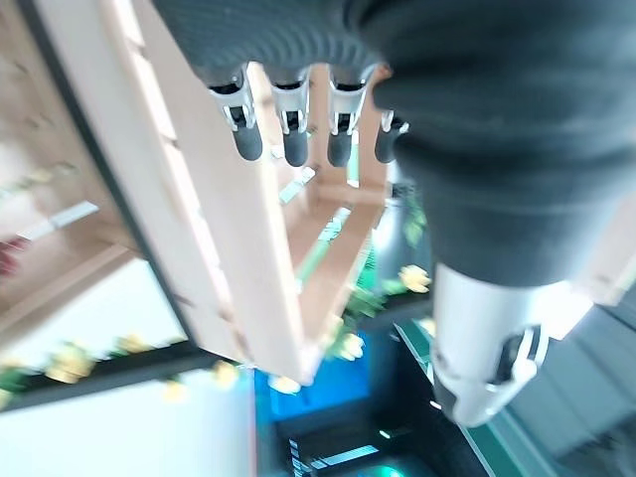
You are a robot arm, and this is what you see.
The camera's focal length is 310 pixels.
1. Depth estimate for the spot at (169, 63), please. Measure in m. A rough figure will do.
around 0.15 meters
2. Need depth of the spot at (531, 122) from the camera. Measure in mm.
around 46 millimeters
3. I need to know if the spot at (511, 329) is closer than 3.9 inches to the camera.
yep
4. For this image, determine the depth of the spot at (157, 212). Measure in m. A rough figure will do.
around 0.22 meters
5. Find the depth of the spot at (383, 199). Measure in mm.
around 531 millimeters
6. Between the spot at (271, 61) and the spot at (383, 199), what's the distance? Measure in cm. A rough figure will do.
around 47 centimeters
